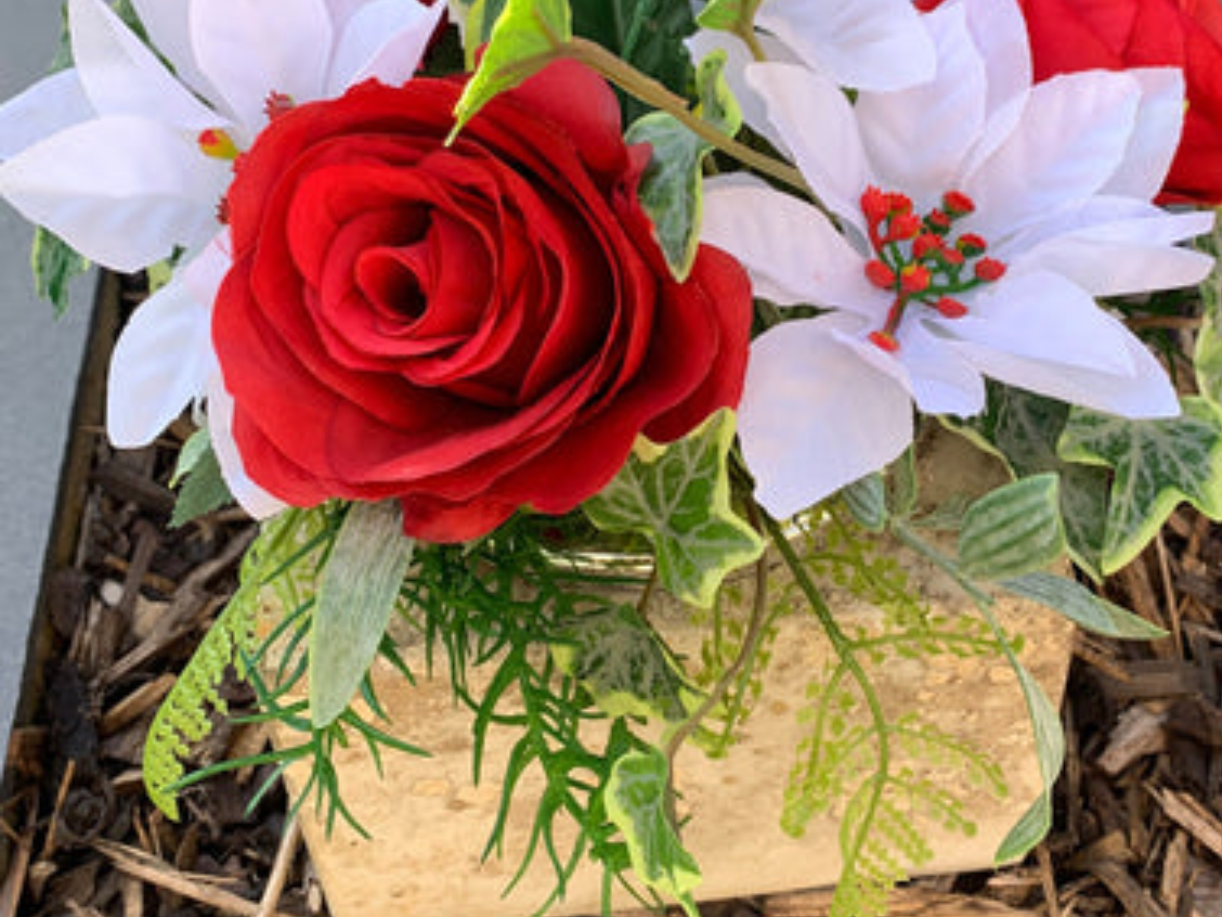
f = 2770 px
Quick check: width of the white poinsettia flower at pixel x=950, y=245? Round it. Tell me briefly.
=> Somewhere near 10 cm.
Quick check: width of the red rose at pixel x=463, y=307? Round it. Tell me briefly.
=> Somewhere near 9 cm.
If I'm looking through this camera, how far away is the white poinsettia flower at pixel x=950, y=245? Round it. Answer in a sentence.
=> It's about 52 cm away.
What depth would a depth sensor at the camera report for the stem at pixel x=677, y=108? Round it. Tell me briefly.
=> About 47 cm from the camera.
